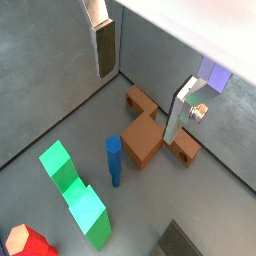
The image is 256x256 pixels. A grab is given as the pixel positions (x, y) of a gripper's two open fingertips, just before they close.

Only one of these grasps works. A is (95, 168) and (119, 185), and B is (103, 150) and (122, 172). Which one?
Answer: B

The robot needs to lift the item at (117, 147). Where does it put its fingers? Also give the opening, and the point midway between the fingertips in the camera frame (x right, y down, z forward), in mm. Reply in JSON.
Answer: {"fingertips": [[100, 160], [128, 156]], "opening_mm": 42, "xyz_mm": [-16, 34, 238]}

